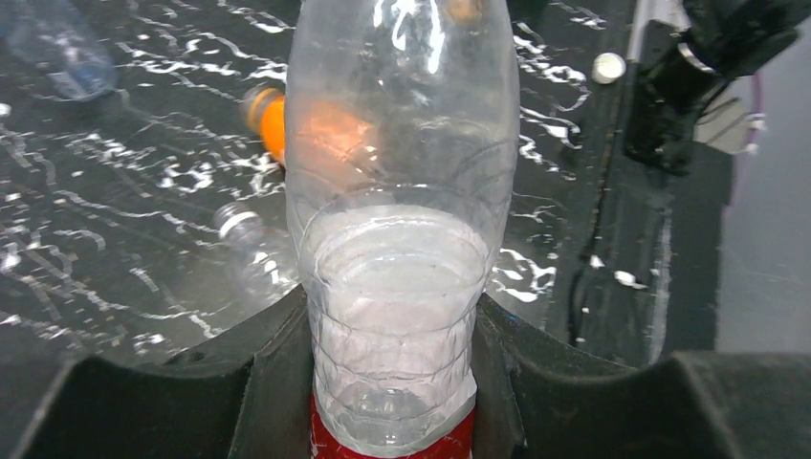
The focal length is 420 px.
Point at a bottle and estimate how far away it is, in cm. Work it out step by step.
Pixel: (52, 40)
Edges: (29, 63), (87, 24)
Size in pixels = √((87 - 29)² + (63 - 24)²) = 70 px
True size ≈ 5.4 cm
Distance from the camera = focal length × true size / size in pixels = 420 × 5.4 / 70 = 32.4 cm
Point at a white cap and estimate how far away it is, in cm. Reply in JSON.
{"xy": [609, 64], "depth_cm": 45.6}
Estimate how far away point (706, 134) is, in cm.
43.7
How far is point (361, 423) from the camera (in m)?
0.091
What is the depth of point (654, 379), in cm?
3.3
